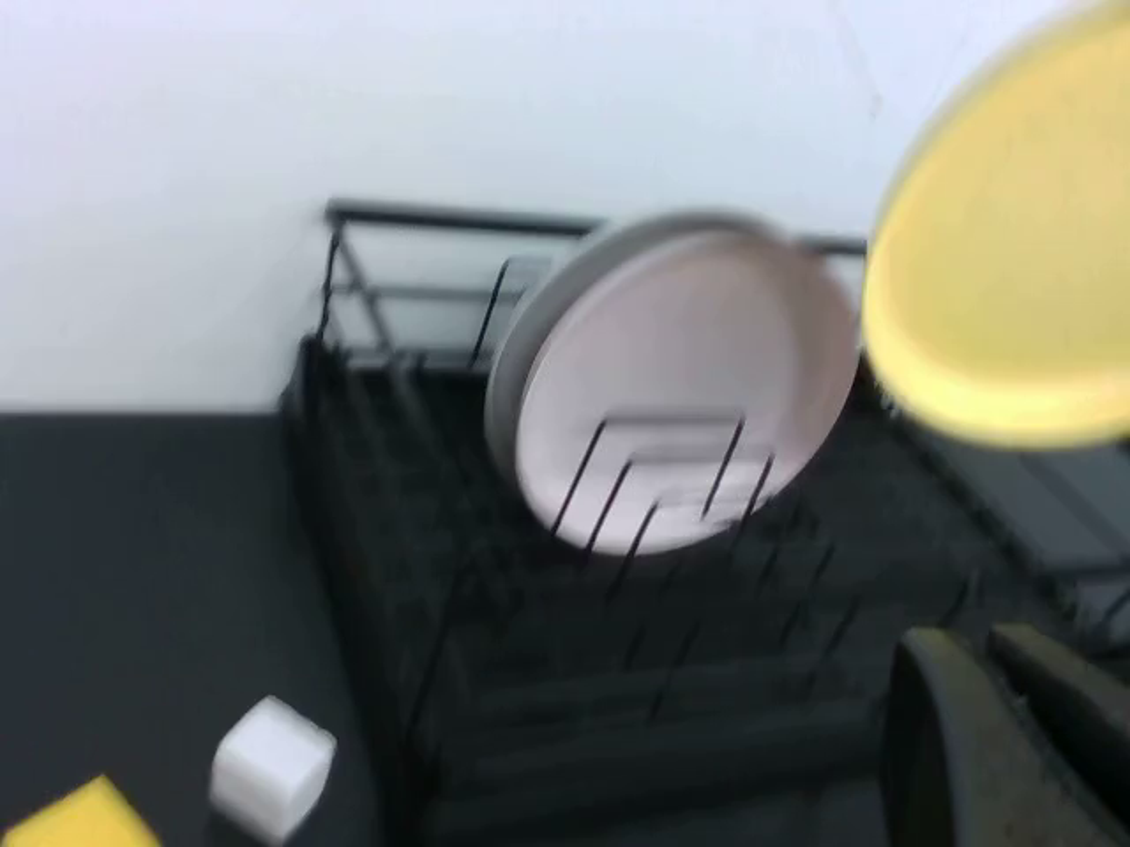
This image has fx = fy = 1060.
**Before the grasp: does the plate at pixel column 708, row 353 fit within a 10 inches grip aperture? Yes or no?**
yes

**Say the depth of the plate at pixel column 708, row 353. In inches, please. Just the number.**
21.2

